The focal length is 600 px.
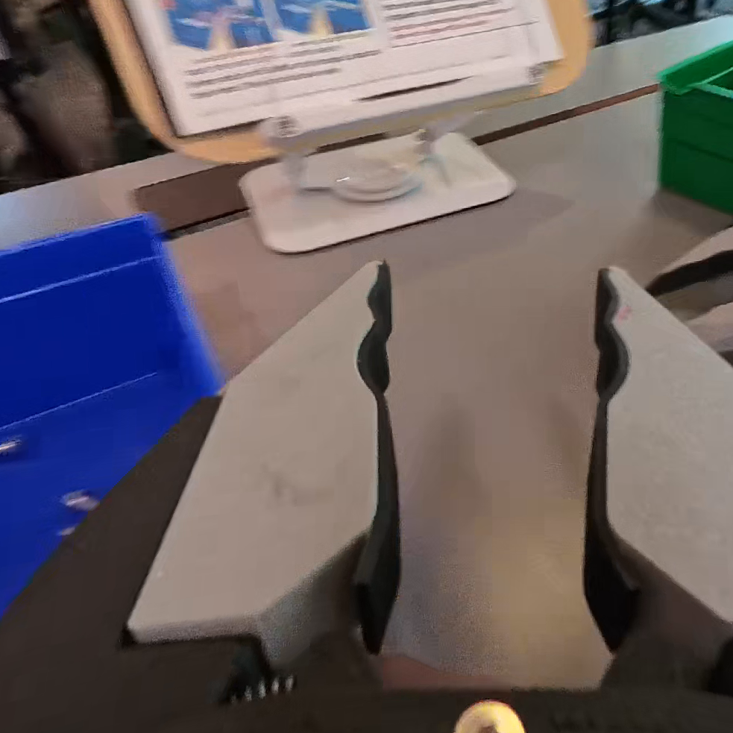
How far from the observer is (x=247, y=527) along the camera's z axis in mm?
78

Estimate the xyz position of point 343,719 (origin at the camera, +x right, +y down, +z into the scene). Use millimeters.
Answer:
(-1, 30, 55)

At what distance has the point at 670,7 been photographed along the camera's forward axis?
3.039 m

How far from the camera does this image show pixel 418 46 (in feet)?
1.350

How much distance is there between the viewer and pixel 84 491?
1.191ft

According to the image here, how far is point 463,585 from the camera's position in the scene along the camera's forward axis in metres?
0.283

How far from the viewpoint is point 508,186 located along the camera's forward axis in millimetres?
527

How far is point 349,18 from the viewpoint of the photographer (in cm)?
40.1

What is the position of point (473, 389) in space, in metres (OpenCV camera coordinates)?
(0.071, 0.013, 0.367)

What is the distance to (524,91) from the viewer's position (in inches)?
16.96

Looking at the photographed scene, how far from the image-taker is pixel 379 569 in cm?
7.6
